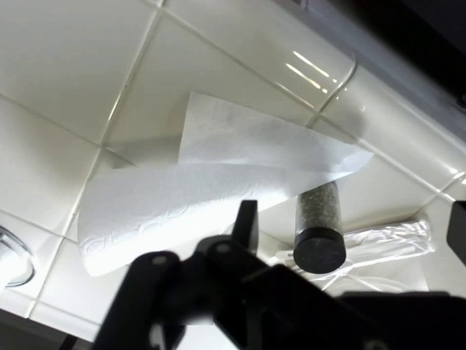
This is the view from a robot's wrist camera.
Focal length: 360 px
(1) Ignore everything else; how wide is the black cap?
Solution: About 4.2 cm.
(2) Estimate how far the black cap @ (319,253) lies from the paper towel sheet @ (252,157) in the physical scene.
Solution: Somewhere around 11.6 cm.
